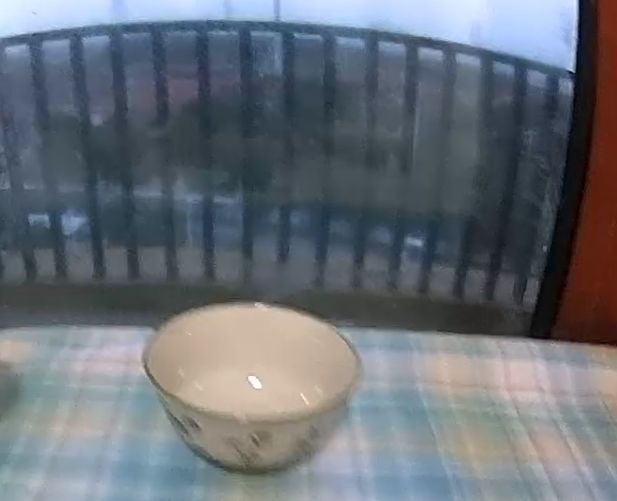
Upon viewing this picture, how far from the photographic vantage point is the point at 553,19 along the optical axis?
0.583 metres

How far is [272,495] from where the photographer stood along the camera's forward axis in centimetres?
31.7

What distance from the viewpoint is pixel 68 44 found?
0.557 meters

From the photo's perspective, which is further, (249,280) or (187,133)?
(249,280)

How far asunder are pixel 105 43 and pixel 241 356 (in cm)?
37.9

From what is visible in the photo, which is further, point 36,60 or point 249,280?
point 249,280

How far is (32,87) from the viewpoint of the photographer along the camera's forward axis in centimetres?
56.9

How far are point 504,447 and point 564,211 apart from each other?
330 millimetres

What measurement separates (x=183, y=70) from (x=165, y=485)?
425 millimetres

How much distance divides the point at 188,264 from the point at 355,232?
19.7 centimetres

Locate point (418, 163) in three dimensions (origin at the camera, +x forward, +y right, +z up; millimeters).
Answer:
(643, 125, 100)

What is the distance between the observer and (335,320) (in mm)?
713

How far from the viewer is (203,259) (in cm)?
66.7

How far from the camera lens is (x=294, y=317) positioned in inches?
15.05

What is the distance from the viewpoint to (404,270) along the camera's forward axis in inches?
27.24

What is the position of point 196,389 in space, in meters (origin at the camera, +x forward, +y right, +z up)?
(0.352, -0.069, -0.087)

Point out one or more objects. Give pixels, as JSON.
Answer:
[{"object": "window", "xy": [228, 49]}]

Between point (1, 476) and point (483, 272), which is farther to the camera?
point (483, 272)
